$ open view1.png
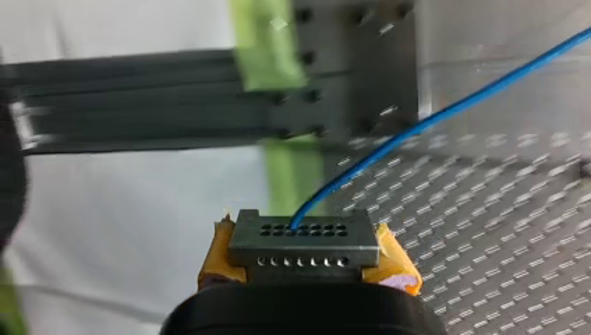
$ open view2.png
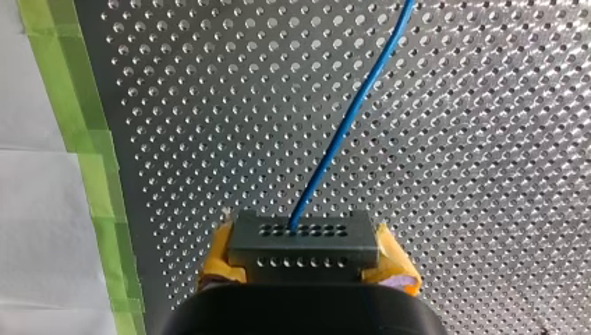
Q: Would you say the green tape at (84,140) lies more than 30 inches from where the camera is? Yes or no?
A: No
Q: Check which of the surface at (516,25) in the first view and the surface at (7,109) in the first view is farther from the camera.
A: Between the surface at (516,25) in the first view and the surface at (7,109) in the first view, the more distant from the lens is the surface at (7,109) in the first view.
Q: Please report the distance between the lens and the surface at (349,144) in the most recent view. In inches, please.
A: From the look of it, the surface at (349,144) in the most recent view is 17.4 inches from the camera.
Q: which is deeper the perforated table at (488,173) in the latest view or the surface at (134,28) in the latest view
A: Between the surface at (134,28) in the latest view and the perforated table at (488,173) in the latest view, the one that lies farther from the camera is the perforated table at (488,173) in the latest view.
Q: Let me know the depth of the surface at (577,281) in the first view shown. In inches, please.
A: The distance between the lens and the surface at (577,281) in the first view shown is 12.3 inches.
